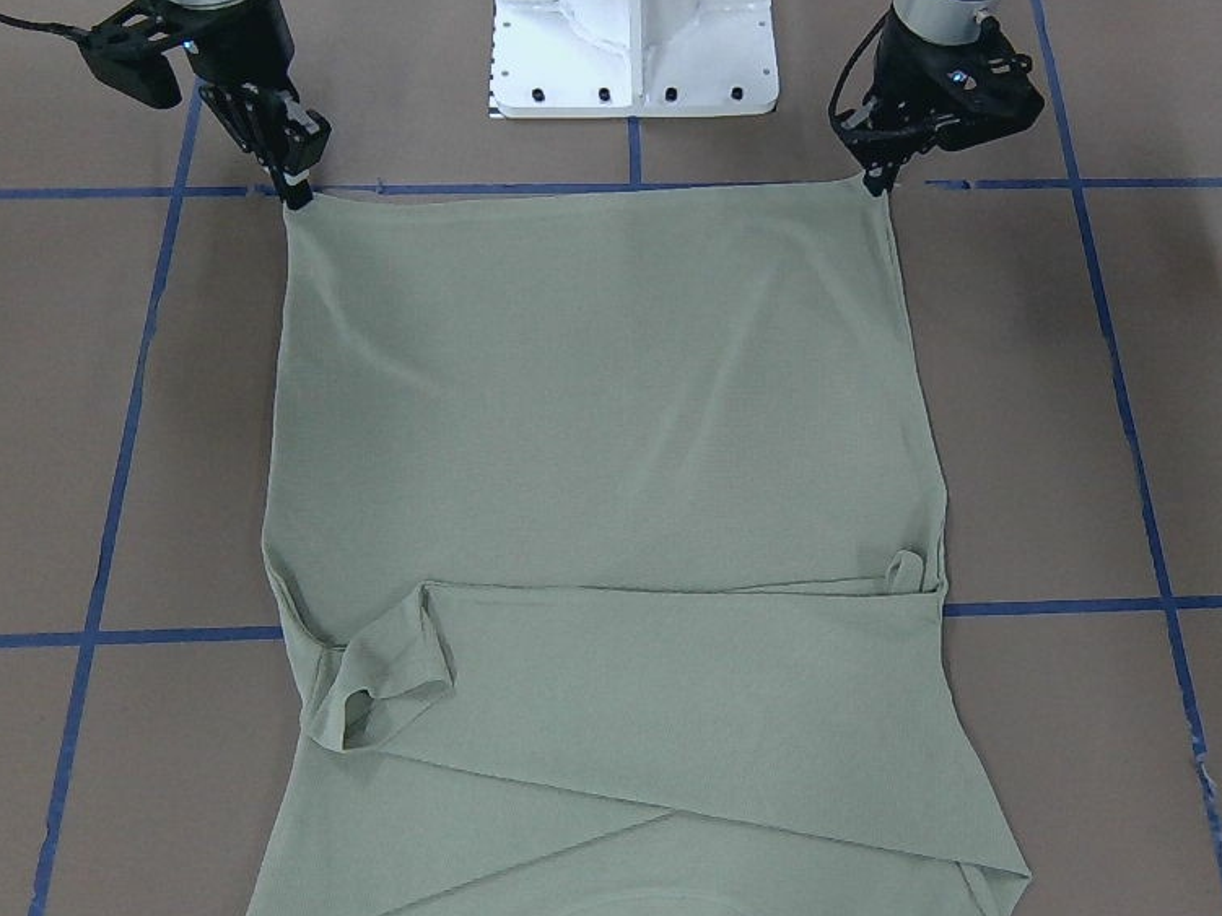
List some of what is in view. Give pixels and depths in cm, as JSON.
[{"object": "olive green long-sleeve shirt", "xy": [606, 573], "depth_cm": 84.2}]
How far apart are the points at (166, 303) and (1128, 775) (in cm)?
83.7
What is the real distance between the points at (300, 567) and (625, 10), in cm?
54.8
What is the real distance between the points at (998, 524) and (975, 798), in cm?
21.5
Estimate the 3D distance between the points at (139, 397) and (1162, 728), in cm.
82.3
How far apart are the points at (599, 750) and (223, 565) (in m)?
0.317
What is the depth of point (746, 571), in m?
0.849
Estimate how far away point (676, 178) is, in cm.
101.1
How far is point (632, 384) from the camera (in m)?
0.915
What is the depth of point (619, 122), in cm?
102.8
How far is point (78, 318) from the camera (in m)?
0.921
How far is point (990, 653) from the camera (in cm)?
83.8
